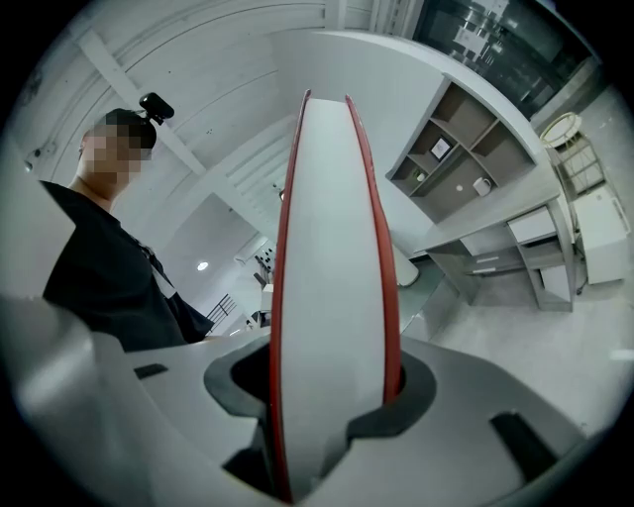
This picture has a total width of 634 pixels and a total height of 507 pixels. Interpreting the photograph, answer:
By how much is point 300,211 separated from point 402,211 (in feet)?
5.641

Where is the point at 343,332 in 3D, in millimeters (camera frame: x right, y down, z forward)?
(11, 35, 61)

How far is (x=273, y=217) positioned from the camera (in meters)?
3.321

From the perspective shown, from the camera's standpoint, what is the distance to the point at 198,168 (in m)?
1.134

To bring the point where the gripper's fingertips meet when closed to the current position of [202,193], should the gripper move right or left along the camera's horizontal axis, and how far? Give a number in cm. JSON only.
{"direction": "left", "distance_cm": 131.7}

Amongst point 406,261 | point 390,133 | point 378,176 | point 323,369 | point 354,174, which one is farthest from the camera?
point 406,261

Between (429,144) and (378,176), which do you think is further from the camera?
(378,176)

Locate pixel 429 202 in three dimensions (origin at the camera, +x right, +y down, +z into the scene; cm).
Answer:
(95.4, -44.2, 109.1)

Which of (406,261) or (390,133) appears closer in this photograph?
(390,133)

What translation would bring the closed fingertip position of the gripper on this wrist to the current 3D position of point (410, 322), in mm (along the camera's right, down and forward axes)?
(831, 571, 1055)

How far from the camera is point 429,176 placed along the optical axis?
835 mm

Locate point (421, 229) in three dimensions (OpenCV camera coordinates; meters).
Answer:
(1.103, -0.262, 1.425)

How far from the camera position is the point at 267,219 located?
3.216m

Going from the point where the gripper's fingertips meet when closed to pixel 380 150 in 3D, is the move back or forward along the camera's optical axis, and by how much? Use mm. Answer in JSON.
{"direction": "forward", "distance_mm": 990}

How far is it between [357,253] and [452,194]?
4.444 feet

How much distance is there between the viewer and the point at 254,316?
2.887 metres

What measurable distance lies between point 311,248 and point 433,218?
1.431 m

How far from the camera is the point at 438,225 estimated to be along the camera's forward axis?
3.372ft

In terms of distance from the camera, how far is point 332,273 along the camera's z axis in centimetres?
6.8

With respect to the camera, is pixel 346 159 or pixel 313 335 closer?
pixel 313 335

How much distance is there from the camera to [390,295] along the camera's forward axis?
0.211 ft

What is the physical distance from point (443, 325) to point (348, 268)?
5.446ft

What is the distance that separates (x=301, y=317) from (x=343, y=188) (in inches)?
2.72

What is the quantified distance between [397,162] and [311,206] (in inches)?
50.64

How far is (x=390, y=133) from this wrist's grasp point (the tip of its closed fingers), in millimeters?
1380

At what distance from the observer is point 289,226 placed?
7.4cm

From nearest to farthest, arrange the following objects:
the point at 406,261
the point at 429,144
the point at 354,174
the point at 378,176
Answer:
the point at 354,174, the point at 429,144, the point at 378,176, the point at 406,261
